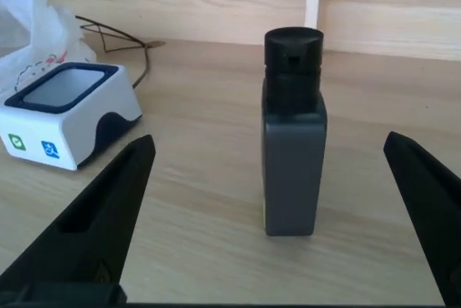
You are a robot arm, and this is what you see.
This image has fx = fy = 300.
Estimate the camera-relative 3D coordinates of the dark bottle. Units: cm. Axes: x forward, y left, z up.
15.7, -2.3, 2.0

